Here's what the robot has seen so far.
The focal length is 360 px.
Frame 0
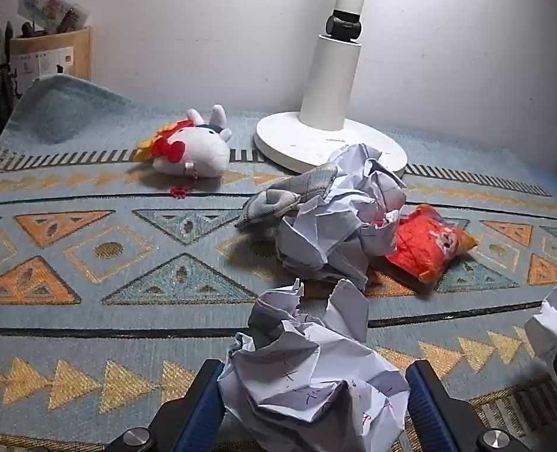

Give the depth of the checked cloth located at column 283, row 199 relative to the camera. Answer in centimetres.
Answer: about 20.1 cm
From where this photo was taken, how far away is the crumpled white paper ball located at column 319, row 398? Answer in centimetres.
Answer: about 9.0 cm
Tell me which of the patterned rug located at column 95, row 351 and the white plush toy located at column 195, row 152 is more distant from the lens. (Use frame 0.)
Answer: the white plush toy
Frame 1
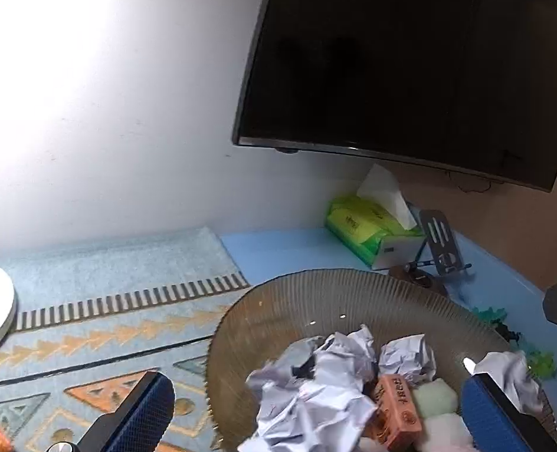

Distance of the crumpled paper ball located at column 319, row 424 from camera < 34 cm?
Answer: yes
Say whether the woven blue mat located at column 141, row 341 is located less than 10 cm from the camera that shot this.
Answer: no
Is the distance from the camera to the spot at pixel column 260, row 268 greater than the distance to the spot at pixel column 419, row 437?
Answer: yes
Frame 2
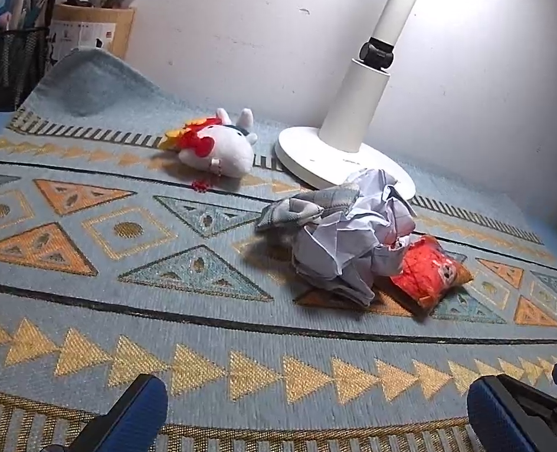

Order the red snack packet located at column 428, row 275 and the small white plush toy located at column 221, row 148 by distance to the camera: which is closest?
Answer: the red snack packet
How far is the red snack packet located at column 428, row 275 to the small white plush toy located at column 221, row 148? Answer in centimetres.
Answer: about 17.7 cm
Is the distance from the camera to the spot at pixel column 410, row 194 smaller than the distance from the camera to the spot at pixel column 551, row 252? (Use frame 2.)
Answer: yes
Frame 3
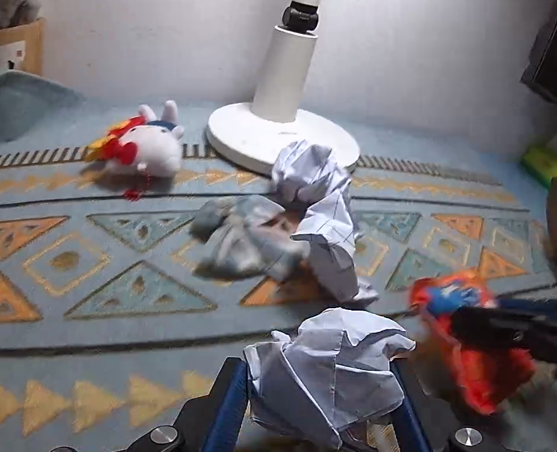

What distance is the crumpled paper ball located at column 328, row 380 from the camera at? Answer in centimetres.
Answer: about 9.7 cm
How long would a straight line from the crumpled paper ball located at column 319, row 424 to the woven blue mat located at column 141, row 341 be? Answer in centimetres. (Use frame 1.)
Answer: about 21.0 cm
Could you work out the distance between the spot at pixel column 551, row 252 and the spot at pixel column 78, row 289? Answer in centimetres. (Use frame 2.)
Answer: about 57.6 cm
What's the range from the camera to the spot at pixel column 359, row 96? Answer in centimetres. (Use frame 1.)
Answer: about 38.0 cm
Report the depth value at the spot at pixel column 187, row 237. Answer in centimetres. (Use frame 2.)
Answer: about 22.7 cm
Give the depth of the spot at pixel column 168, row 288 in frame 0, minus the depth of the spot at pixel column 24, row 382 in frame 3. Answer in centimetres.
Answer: 5.8 cm
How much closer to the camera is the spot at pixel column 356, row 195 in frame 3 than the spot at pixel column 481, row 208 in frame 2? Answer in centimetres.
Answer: 13.3 cm
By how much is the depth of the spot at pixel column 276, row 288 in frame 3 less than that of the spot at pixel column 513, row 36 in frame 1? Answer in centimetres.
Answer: 24.1 cm
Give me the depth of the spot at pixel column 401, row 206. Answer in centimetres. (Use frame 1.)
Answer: about 51.4 cm
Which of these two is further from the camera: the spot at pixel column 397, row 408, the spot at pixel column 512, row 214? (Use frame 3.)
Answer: the spot at pixel column 512, row 214
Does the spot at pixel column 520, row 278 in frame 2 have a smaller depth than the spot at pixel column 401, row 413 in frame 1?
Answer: no
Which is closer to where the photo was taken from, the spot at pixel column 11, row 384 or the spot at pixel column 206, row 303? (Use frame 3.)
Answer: the spot at pixel column 11, row 384
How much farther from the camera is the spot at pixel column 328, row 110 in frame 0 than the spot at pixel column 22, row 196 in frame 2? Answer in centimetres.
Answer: 15.6 cm
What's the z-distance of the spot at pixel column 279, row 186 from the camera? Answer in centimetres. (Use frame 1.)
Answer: about 52.1 cm
